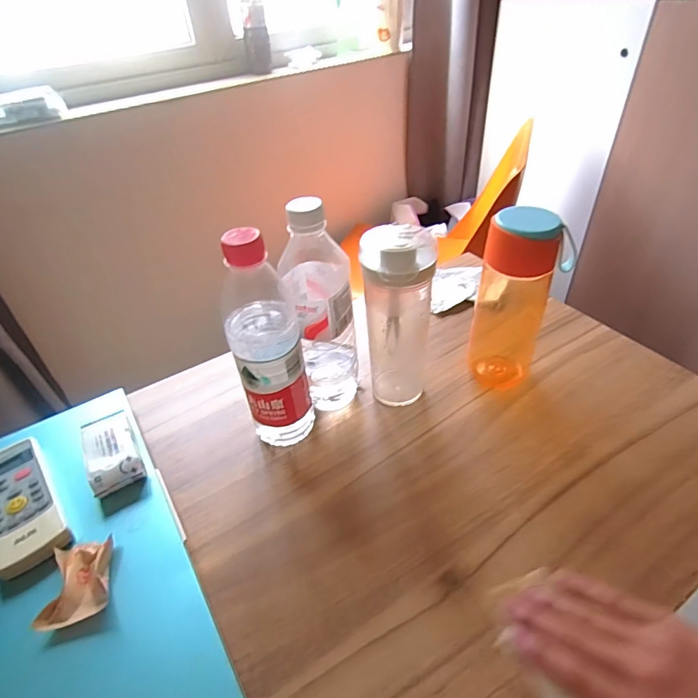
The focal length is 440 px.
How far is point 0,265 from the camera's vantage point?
1.03 meters

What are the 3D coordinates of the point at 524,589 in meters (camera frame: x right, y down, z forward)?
(0.135, 0.185, 0.342)

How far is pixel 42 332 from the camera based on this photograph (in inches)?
44.32

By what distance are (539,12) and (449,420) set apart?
4.237 ft

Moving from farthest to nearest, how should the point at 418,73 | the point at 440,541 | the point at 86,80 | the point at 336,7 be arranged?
the point at 418,73 > the point at 336,7 > the point at 86,80 > the point at 440,541

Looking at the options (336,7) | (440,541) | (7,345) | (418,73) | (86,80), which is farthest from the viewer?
(418,73)

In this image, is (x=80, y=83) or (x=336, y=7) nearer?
(x=80, y=83)

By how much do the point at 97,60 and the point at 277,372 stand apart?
117.4cm

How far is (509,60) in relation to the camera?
4.363ft

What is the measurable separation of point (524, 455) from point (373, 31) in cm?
139.6

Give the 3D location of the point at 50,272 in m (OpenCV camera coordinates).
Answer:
(-0.752, -0.192, 1.119)

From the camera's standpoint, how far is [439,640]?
0.32 m

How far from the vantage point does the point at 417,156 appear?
1.61 meters

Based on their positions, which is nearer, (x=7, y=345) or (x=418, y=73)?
(x=7, y=345)

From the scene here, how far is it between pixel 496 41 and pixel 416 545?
149.4 cm

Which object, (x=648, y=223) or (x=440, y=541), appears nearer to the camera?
(x=440, y=541)

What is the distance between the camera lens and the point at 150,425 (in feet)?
1.66

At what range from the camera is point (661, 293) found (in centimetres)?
120.3

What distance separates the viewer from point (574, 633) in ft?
1.00

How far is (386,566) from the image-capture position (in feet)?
1.19

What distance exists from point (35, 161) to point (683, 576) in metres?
1.32

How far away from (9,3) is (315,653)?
137.2 centimetres

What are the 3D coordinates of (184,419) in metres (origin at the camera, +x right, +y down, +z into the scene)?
(-0.190, 0.081, 0.511)
